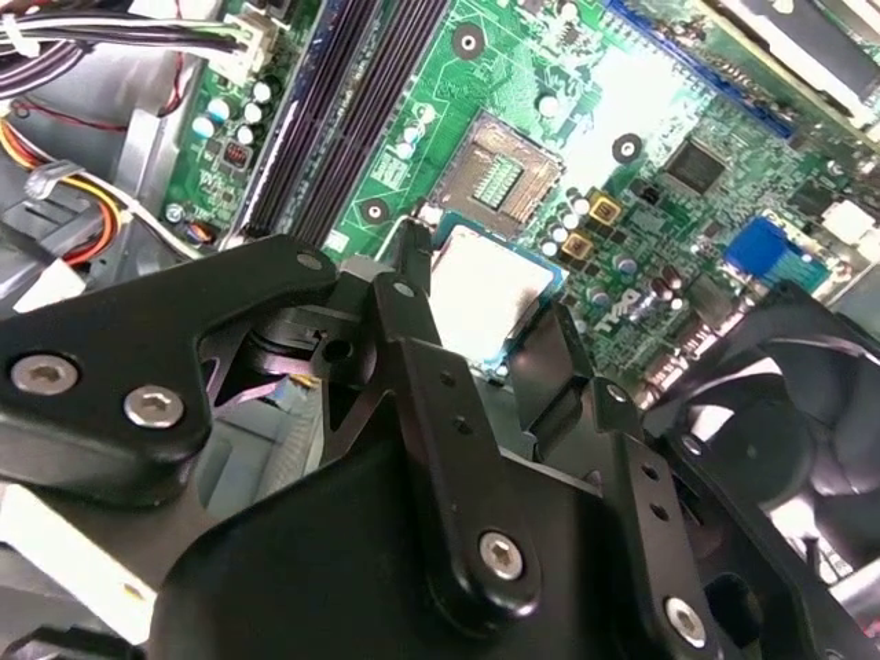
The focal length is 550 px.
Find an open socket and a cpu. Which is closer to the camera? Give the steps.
Open socket: at (498, 171), depth ≈ 22.0 cm
Cpu: at (484, 286), depth ≈ 15.0 cm
Compare the depths: 15.0 < 22.0
Answer: cpu
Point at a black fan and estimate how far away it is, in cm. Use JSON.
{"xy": [778, 399], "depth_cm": 17.8}
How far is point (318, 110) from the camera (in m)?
0.204
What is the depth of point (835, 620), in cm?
8.6
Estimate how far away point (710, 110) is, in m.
0.209
